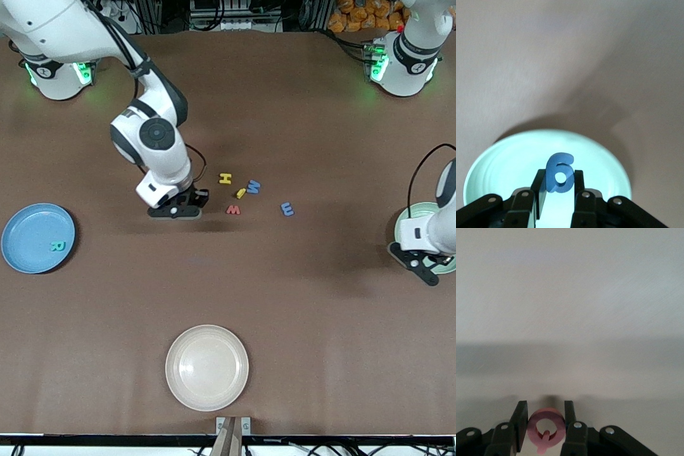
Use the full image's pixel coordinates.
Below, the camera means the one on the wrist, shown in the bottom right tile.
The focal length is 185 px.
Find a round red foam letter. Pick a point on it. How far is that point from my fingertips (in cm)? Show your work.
Where the fingertips would meet: at (545, 409), depth: about 16.4 cm
Round red foam letter: at (545, 433), depth: about 15.8 cm
Forward = object depth - fingertip depth = 15.8 - 16.4 = -0.6 cm
Right of the fingertips: about 0.0 cm
Down from the fingertips: about 1.8 cm
Distance = sqrt(forward^2 + right^2 + down^2) = sqrt((-0.6)^2 + 0.0^2 + 1.8^2) = 1.9 cm
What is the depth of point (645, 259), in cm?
16.7
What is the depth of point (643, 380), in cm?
17.6
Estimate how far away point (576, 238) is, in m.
0.17
